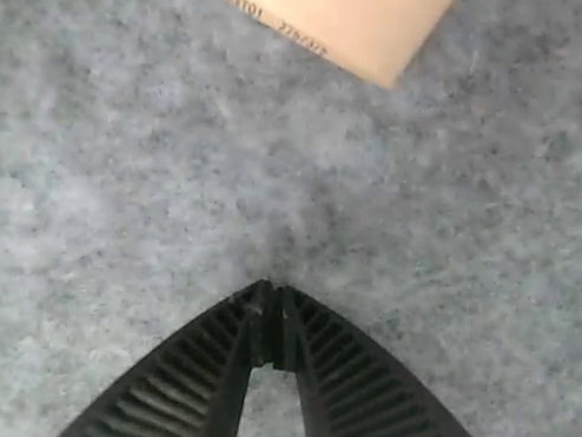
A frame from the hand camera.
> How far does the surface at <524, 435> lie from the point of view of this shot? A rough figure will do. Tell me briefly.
Somewhere near 12 cm.
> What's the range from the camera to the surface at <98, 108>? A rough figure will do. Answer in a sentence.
It's 12 cm away.
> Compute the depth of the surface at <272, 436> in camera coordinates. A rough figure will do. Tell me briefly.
Looks like 13 cm.
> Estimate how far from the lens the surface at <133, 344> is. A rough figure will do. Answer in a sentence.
The depth is 13 cm.
